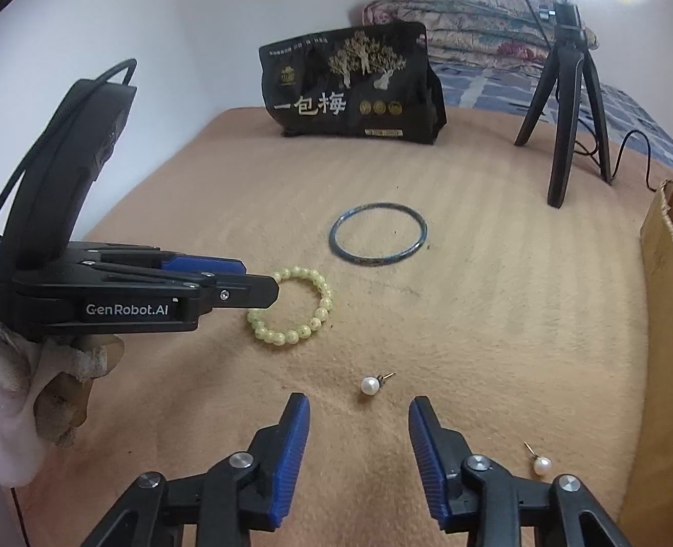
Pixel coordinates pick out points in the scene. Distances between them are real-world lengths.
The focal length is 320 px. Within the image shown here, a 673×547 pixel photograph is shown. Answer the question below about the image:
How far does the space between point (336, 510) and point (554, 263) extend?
0.201 meters

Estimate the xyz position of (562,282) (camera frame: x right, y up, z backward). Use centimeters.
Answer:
(14.5, -0.1, -16.6)

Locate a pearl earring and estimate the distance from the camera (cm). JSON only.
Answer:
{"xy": [369, 385], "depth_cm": 14.3}

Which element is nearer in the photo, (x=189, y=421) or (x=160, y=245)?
(x=189, y=421)

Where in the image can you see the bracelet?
(291, 336)

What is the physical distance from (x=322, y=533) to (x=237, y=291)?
124 mm

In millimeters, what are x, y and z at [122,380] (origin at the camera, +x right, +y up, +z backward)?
(-162, -72, -185)

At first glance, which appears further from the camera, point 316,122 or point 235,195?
point 316,122

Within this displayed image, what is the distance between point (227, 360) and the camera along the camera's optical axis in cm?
17.7

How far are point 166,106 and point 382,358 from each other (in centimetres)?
59.9

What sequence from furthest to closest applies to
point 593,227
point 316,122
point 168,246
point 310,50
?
point 316,122 → point 310,50 → point 168,246 → point 593,227

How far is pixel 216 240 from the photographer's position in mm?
271

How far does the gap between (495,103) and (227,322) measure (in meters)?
0.578

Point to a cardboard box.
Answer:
(669,322)

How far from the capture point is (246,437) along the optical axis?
0.462 ft

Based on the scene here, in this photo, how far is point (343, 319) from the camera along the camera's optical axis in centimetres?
18.0

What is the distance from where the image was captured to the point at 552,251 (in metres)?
0.187

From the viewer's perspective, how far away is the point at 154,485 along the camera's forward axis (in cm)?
5.8

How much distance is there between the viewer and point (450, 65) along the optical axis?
77.5 centimetres

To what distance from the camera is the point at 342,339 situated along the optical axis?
0.562ft
